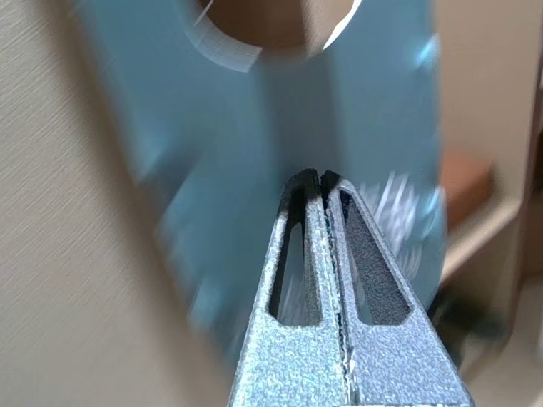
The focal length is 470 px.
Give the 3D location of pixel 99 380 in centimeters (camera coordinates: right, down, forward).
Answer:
(-6.7, 6.9, 18.0)

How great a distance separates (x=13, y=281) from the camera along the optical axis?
0.148 meters

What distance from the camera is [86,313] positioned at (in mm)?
167

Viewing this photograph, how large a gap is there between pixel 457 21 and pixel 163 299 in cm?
77.7

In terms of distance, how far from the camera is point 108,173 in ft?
0.498

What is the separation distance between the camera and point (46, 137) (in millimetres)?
138

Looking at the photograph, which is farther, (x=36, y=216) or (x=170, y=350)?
(x=170, y=350)

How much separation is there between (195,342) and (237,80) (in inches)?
5.15

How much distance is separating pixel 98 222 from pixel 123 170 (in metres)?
0.020

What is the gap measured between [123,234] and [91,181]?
23 mm

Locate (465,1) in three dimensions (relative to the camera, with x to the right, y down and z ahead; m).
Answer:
(0.317, -0.332, 0.756)

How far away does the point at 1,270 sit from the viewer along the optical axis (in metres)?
0.145

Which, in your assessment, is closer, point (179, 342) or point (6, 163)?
point (6, 163)

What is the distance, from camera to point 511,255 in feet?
3.202

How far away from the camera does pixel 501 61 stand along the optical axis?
2.512 ft

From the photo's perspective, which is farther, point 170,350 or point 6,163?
point 170,350

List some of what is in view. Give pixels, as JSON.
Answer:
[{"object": "sign", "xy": [277, 127]}]

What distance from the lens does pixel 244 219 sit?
120mm
